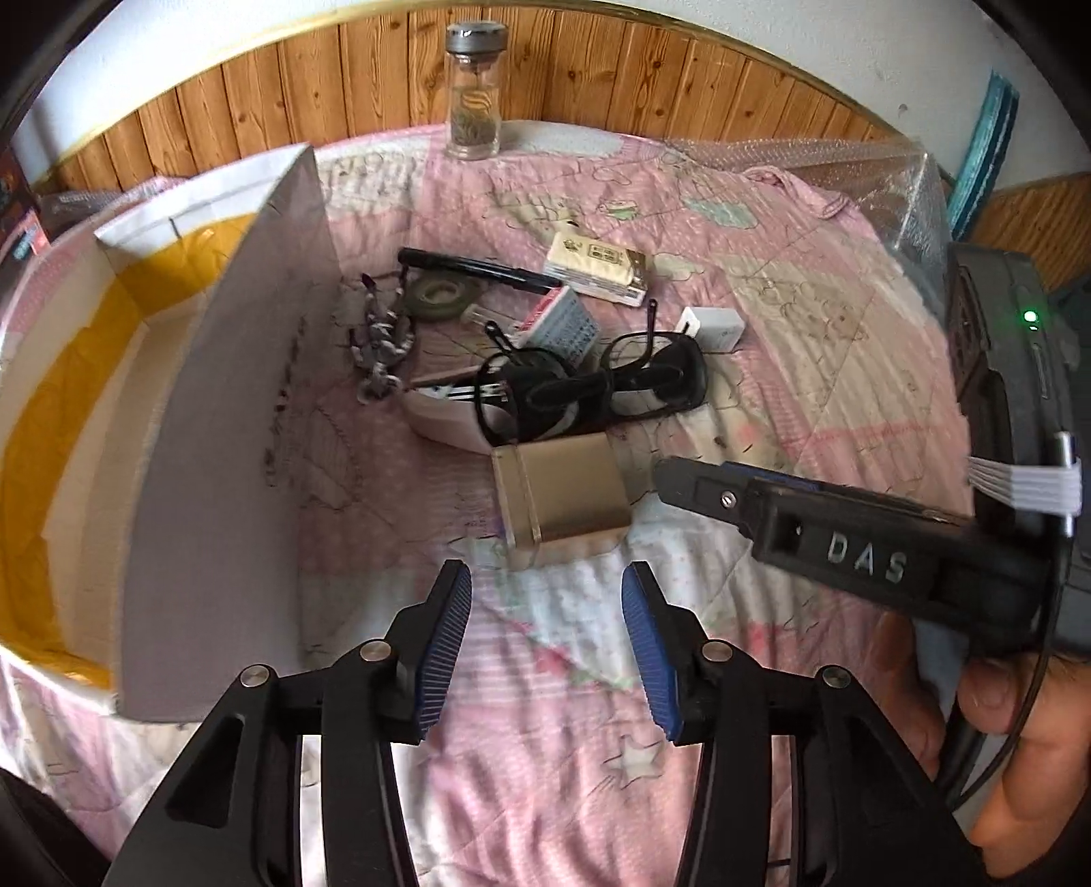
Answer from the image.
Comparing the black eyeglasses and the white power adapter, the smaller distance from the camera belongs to the black eyeglasses.
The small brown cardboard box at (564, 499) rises 4.5 cm from the bed.
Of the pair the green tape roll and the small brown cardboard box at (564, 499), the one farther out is the green tape roll.
